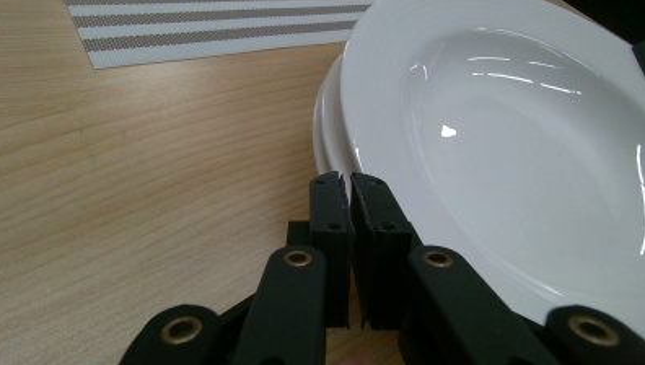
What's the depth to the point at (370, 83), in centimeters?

12.9

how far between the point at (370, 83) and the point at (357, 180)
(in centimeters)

4.9

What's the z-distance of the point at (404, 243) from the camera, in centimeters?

7.6

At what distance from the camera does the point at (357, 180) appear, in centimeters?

9.6

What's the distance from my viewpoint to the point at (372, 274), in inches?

3.1

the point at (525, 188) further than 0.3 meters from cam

no

